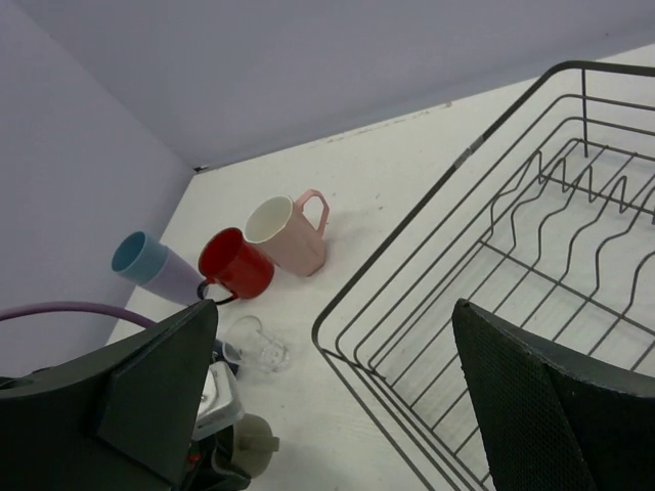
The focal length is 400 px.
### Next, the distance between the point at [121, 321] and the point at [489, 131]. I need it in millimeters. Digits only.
774

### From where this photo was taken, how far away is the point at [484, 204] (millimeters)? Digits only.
518

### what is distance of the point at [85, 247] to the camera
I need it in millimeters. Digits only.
823

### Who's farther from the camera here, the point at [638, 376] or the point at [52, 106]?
point at [52, 106]

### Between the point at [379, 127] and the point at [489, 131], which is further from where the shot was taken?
point at [379, 127]

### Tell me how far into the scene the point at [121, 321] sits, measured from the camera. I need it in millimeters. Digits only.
824

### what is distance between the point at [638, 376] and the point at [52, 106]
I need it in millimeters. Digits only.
998

